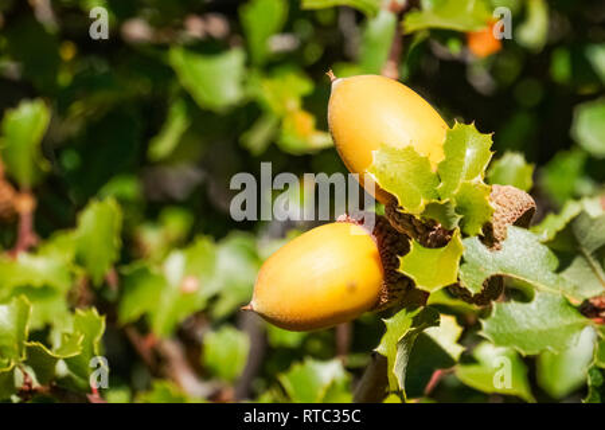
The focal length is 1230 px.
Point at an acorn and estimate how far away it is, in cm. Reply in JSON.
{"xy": [331, 276], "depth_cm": 19.0}
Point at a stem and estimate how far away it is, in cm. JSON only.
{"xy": [24, 222], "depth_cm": 30.1}
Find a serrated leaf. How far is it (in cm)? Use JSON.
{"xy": [511, 262], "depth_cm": 19.8}
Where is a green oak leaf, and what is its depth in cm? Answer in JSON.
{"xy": [535, 324], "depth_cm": 20.6}
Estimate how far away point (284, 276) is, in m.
0.192
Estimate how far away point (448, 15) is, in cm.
24.9
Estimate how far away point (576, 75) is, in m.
0.312
